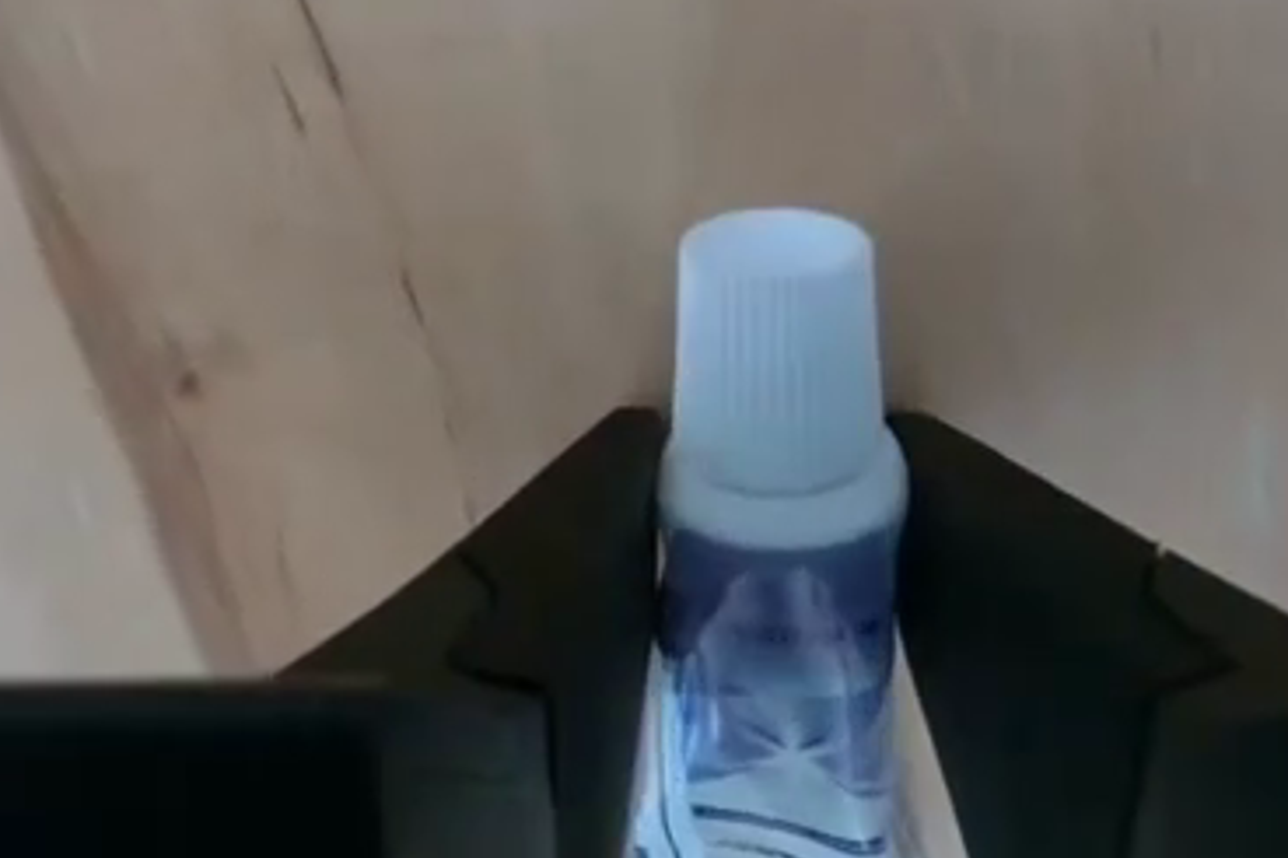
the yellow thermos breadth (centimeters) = yellow thermos not found
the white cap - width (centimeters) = 1.6
